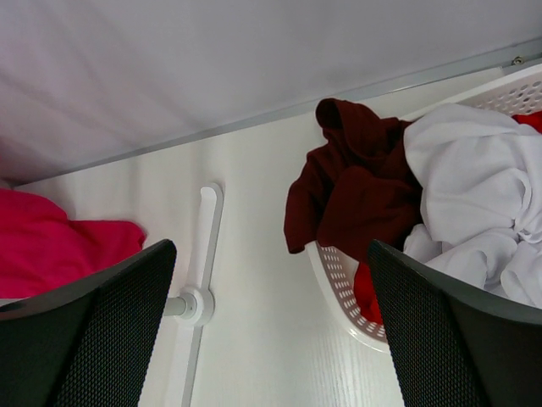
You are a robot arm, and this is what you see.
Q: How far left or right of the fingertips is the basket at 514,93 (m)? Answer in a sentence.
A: To line the gripper up with the basket at 514,93, it needs to move 0.275 metres right.
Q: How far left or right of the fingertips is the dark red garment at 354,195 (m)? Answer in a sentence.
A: To line the gripper up with the dark red garment at 354,195, it needs to move 0.080 metres right.
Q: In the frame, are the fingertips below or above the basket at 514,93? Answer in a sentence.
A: The fingertips appear below the basket at 514,93 in the frame.
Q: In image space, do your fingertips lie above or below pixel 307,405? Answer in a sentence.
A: The fingertips appear above pixel 307,405 in the camera image.
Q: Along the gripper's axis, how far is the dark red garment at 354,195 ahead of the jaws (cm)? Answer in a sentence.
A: The approach depth from the fingertips to the dark red garment at 354,195 is about 13.3 centimetres.
